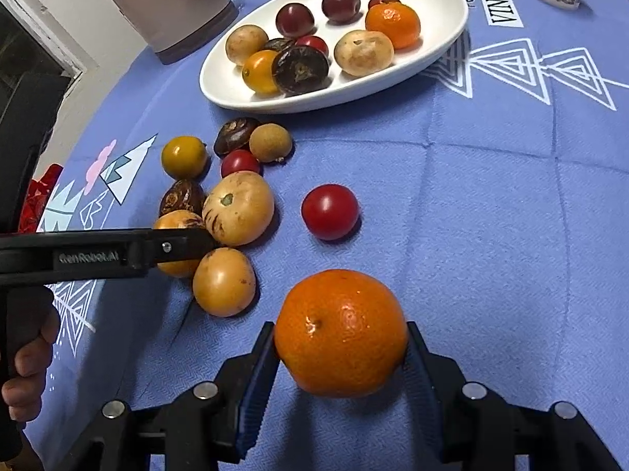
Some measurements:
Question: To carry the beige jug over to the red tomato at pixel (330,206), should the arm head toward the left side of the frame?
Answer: no

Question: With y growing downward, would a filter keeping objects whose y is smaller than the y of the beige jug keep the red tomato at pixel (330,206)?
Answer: no

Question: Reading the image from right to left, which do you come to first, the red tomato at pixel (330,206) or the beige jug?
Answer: the red tomato

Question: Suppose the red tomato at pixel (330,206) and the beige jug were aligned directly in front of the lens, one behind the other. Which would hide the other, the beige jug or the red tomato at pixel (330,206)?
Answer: the red tomato

